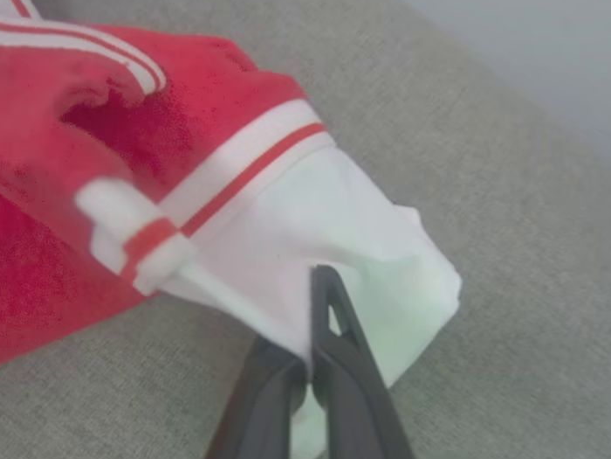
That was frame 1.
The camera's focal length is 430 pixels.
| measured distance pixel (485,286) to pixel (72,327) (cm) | 17.4 |
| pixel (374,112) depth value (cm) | 21.3 |
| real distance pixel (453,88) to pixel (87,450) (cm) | 23.3 |
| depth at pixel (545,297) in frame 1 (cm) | 21.0 |
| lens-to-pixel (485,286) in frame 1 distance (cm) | 20.3 |
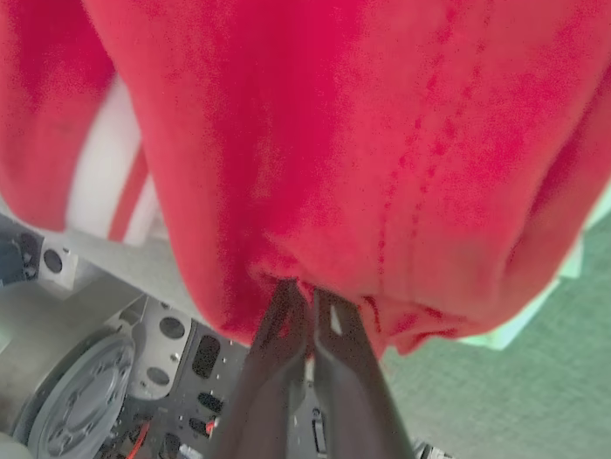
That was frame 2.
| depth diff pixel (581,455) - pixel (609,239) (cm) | 2.9 |
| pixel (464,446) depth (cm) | 12.9 |
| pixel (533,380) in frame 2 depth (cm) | 10.6 |
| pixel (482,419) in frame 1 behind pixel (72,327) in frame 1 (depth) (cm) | 3.4 |
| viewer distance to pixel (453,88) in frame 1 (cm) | 23.1 |
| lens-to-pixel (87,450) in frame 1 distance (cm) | 14.8 |
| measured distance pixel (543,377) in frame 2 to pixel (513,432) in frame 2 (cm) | 2.2 |
